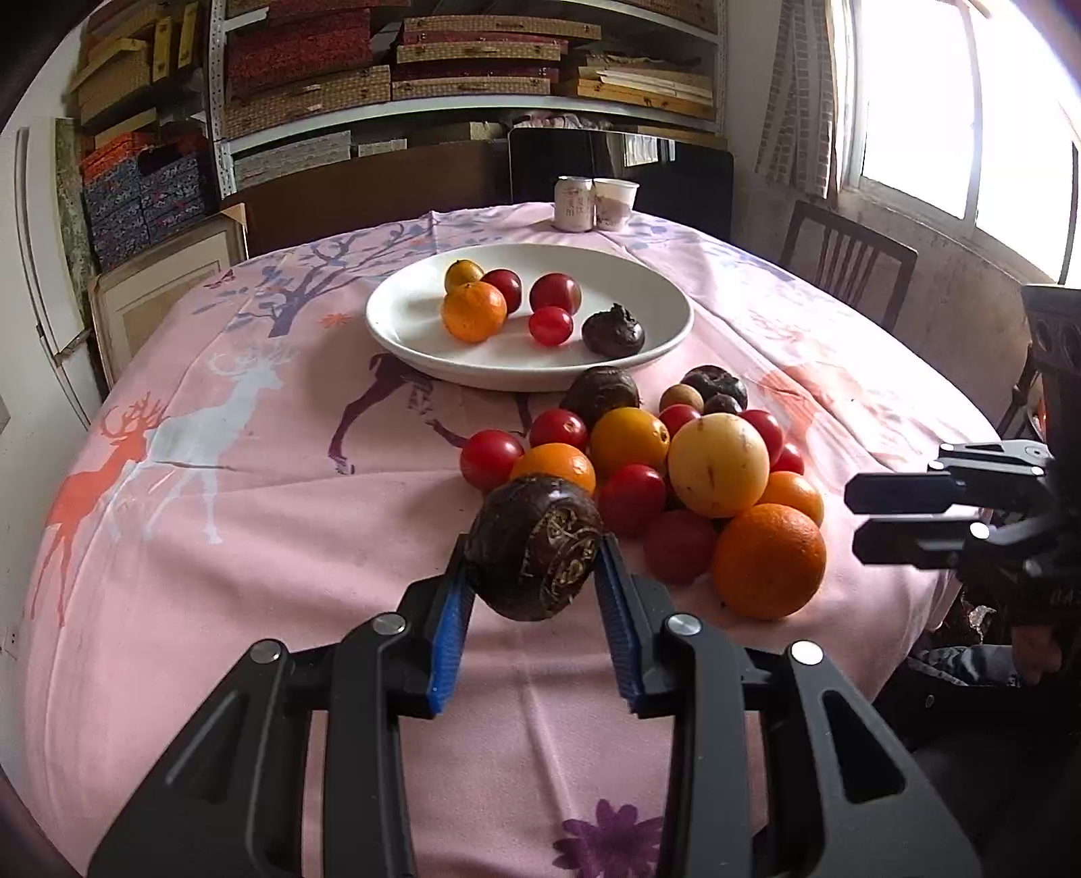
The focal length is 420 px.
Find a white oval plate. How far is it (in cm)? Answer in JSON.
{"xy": [403, 306], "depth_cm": 32.9}
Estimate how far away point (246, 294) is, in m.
0.444
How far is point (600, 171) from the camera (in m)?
1.197
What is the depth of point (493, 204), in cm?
119.6
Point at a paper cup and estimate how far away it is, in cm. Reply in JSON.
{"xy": [613, 193], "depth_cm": 56.6}
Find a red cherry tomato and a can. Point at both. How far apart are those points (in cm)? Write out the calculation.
Red cherry tomato: at (486, 461), depth ≈ 18.5 cm
Can: at (575, 202), depth ≈ 57.0 cm
Gap across the image ≈ 39.5 cm
Depth gap = 57.0 - 18.5 = 38.5 cm
Total distance = sqrt(gap across the image^2 + depth gap^2) = sqrt(39.5^2 + 38.5^2) = 55.2 cm
